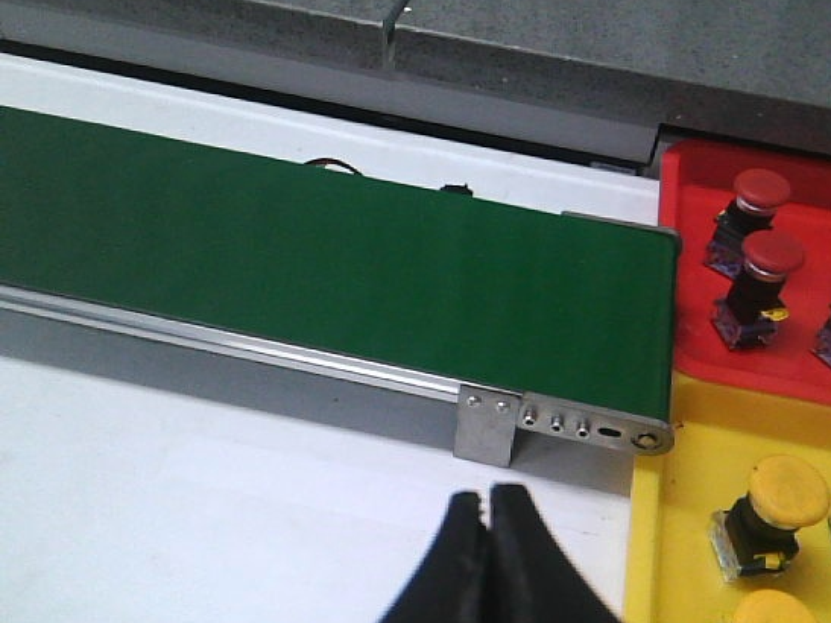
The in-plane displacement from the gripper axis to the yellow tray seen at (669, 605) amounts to 9.3 cm to the right and 19.4 cm down.
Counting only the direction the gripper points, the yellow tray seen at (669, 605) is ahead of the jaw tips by 22.1 cm.
